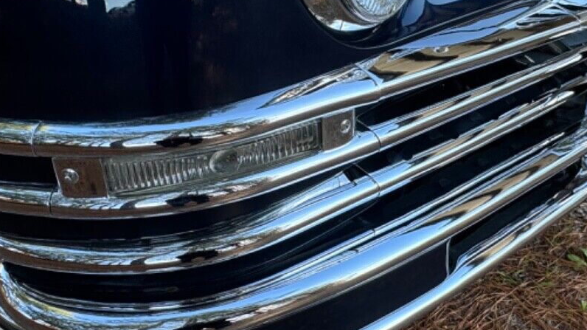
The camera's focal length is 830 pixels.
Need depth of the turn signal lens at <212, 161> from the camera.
0.678m

